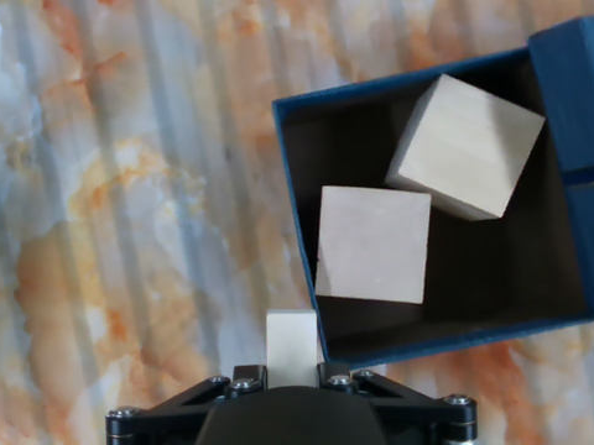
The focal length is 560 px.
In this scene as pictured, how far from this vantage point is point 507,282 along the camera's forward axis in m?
0.358

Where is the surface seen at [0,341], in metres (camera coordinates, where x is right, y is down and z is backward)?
(-0.195, 0.079, -0.369)

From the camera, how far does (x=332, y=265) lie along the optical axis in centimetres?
30.0

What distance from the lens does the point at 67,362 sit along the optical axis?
36.8 cm

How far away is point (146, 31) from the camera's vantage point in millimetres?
364

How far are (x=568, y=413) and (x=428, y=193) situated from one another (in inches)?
7.25

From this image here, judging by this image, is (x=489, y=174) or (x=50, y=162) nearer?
(x=489, y=174)

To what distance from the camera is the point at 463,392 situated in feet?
1.189

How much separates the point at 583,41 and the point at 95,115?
0.932 ft

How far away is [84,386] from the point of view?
36.8 cm

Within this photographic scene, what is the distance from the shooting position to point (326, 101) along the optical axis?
311 millimetres

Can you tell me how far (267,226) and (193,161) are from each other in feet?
0.212

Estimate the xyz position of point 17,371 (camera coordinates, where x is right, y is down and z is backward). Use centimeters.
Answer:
(-18.4, 9.8, -36.9)

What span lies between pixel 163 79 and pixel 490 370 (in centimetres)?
28.3

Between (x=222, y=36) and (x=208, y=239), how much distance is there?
0.131 metres

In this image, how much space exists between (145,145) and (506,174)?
0.728ft

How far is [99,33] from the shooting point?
36.5 centimetres

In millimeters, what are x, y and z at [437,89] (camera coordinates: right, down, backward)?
(75, -71, -301)

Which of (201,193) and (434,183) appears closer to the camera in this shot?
(434,183)

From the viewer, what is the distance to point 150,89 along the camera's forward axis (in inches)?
14.35

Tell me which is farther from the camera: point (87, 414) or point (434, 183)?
point (87, 414)
